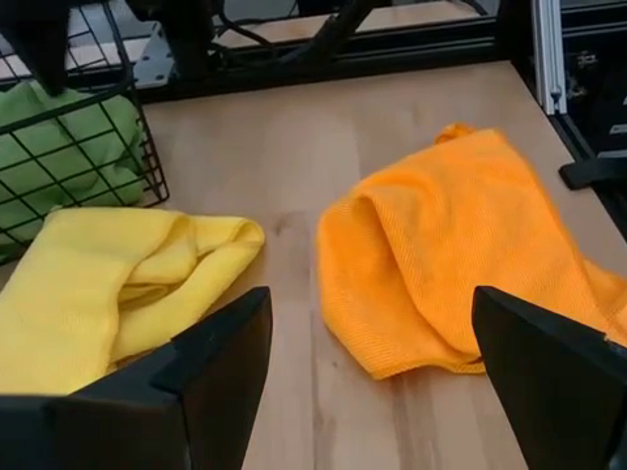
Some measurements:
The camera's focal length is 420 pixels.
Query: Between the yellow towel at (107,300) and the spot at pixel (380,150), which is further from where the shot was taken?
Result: the spot at pixel (380,150)
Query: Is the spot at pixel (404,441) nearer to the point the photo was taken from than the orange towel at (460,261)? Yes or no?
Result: yes
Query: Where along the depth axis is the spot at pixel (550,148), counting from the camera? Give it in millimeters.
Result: ~375 millimeters
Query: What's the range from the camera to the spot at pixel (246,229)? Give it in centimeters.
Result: ~34.2 centimeters
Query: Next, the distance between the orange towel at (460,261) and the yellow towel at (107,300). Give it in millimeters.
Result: ~235 millimeters
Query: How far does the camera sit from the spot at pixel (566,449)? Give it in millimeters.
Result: ~69 millimeters
